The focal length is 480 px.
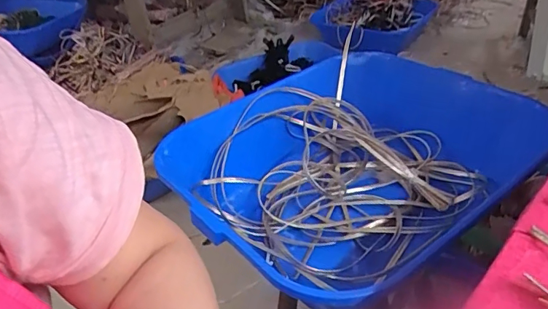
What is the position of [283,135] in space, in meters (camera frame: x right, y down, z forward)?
(0.021, -0.044, 1.083)

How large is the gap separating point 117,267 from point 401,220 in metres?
0.653

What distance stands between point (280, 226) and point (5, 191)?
71.3 cm

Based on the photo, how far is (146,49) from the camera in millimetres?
2604

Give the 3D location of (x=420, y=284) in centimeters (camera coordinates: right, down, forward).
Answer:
(40.7, 36.2, 133.7)

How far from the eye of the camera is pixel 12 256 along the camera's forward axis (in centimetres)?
23.2

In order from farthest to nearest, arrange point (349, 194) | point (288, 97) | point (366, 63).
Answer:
point (366, 63), point (288, 97), point (349, 194)

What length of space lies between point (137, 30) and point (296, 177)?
206.4 cm

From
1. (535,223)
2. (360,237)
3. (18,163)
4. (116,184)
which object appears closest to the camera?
(18,163)

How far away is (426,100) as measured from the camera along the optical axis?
1.072 metres

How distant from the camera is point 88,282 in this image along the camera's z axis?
0.908 feet

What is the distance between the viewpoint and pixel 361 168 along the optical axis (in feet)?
3.307

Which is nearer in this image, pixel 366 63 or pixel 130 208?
pixel 130 208

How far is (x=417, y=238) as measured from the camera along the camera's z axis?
2.643ft

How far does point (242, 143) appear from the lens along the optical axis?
1.122 meters

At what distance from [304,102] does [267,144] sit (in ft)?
0.444

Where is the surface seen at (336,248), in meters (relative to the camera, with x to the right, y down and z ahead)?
(0.110, 0.167, 0.849)

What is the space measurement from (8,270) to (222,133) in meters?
0.754

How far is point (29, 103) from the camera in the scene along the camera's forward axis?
22.6 cm

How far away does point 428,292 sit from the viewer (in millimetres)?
1304

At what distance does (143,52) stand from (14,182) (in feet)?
8.102

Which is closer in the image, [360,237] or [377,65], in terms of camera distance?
[360,237]

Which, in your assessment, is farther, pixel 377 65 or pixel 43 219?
pixel 377 65
